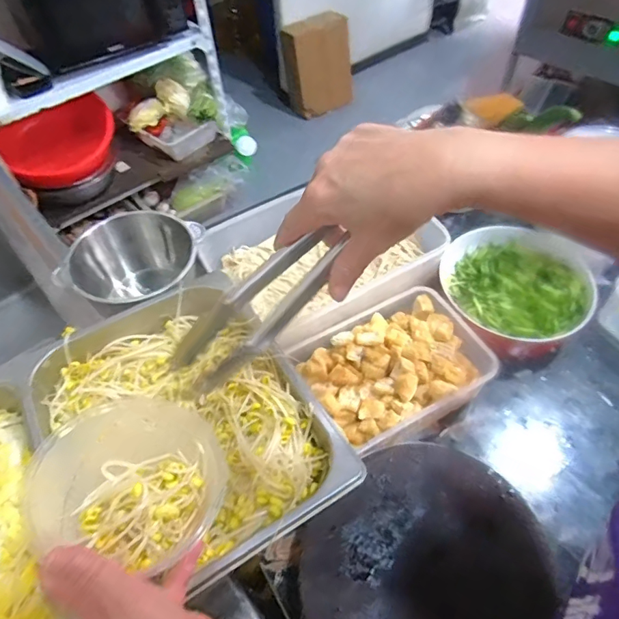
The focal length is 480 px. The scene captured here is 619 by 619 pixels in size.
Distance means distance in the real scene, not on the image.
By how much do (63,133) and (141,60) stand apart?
39.1 cm

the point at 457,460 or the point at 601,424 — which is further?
the point at 601,424

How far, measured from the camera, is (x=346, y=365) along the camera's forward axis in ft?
1.864

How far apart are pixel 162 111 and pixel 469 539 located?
6.043ft

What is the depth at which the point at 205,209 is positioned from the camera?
1912 mm

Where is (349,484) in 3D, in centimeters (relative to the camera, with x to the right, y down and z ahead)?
(3.7, 16.0, 44.0)

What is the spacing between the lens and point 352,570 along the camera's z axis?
46.6cm

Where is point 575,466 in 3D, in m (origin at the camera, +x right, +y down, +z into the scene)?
(0.309, 0.182, 0.557)

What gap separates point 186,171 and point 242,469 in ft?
5.290

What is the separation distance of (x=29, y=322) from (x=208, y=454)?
789mm

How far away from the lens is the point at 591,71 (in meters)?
1.747

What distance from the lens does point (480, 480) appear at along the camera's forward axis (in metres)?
0.519

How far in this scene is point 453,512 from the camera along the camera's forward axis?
500mm

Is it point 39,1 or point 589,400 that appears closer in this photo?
point 589,400

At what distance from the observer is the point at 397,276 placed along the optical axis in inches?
25.57

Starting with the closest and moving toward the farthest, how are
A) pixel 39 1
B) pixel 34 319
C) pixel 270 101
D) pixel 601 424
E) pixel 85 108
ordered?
pixel 601 424 → pixel 34 319 → pixel 39 1 → pixel 85 108 → pixel 270 101

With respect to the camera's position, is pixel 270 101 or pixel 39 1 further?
pixel 270 101

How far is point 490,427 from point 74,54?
5.353 feet

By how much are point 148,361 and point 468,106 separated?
660 millimetres

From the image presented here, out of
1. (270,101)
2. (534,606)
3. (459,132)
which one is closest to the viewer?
(459,132)

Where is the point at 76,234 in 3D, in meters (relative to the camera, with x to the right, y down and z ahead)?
(-0.868, -0.281, 1.785)

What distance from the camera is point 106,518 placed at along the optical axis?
1.244 feet

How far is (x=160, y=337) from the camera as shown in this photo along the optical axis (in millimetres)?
592
